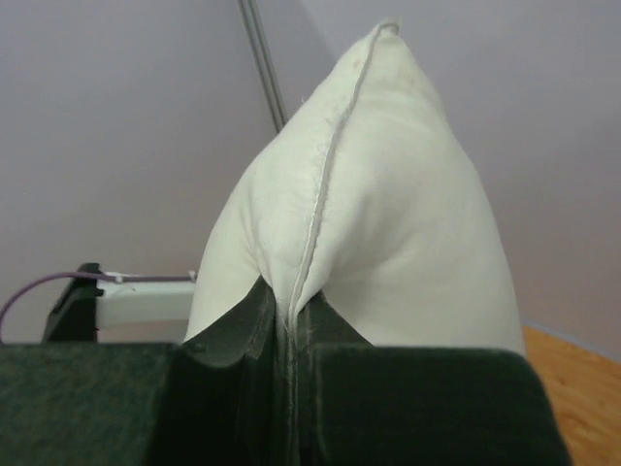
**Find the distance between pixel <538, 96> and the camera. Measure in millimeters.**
Maybe 538 millimeters.

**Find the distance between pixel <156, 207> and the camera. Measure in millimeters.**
Maybe 873 millimeters.

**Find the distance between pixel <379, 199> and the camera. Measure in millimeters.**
Maybe 151 millimeters.

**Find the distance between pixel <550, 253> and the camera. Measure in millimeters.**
Maybe 643 millimeters.

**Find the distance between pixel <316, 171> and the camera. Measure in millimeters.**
Maybe 143 millimeters.

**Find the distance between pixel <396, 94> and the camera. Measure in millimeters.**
Maybe 183 millimeters.

